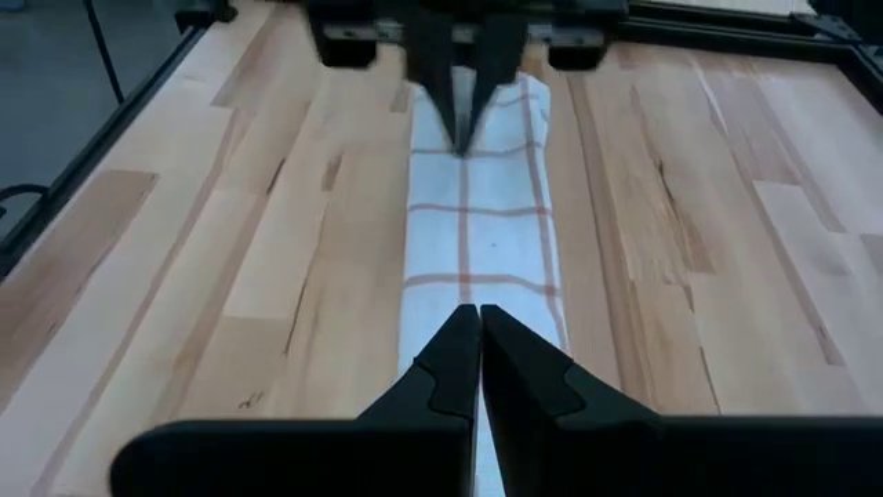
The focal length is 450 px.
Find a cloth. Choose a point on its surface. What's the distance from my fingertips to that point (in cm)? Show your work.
Where the fingertips would meet: pixel (483, 326), depth ≈ 10.9 cm
Cloth: pixel (479, 246), depth ≈ 32.1 cm
Forward = object depth - fingertip depth = 32.1 - 10.9 = 21.2 cm
Right of the fingertips ≈ 1.8 cm
Down from the fingertips ≈ -2.1 cm
Total distance = √(forward² + right² + down²) = √(21.2² + 1.8² + (-2.1)²) = 21.4 cm
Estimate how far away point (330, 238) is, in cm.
31.9
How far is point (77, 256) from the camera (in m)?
0.295
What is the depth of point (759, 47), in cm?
52.4
